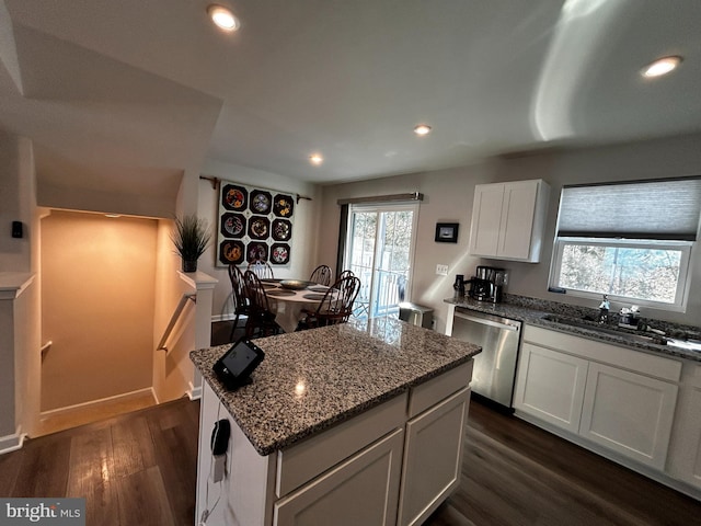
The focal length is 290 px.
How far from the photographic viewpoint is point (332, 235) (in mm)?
5168

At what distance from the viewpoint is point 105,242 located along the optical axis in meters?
3.51

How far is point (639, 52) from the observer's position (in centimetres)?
137

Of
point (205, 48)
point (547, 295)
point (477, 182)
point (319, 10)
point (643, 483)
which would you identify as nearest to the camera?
point (319, 10)

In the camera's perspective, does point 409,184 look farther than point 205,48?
Yes

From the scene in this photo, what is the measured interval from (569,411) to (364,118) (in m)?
2.79

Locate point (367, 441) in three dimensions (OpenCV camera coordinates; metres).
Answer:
(0.06, 0.62, 1.00)

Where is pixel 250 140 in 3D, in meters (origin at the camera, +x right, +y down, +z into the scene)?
(-1.07, -1.30, 3.07)

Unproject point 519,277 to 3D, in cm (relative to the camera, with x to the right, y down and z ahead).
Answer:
(175, 15, 298)

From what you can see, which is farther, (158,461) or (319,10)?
(158,461)

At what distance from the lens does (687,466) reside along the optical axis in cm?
177

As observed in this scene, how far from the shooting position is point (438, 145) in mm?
2828

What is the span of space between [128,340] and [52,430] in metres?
1.09

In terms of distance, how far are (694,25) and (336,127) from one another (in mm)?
2078

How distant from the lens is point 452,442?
1460 millimetres

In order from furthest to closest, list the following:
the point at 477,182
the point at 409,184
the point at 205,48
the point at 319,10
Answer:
the point at 409,184 > the point at 477,182 > the point at 205,48 > the point at 319,10

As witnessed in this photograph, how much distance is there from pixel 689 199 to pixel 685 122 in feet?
1.88

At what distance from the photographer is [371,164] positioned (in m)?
3.75

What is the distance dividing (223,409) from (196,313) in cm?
158

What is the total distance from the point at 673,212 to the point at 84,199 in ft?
16.5

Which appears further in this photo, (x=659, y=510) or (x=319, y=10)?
(x=659, y=510)

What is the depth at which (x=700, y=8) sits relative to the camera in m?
1.11

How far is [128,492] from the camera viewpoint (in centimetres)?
151
